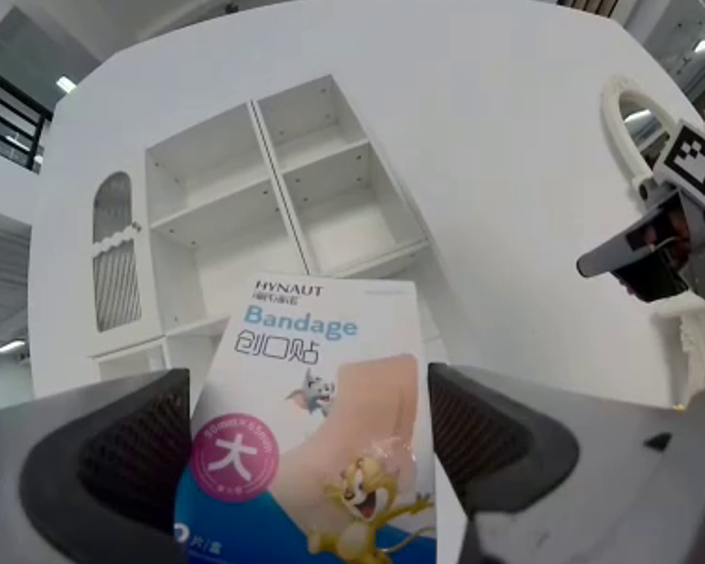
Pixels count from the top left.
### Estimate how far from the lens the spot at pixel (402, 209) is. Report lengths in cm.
Depth: 69.5 centimetres.

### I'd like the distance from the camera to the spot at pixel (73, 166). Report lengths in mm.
It's about 1140 millimetres away.

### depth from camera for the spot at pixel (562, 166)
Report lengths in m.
Looks like 0.884 metres.

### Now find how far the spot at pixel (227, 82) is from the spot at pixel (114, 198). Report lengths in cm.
It's about 84.3 centimetres.

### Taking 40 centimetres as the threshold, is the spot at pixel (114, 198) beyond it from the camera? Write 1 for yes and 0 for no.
1

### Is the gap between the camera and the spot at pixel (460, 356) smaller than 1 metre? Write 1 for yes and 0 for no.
1

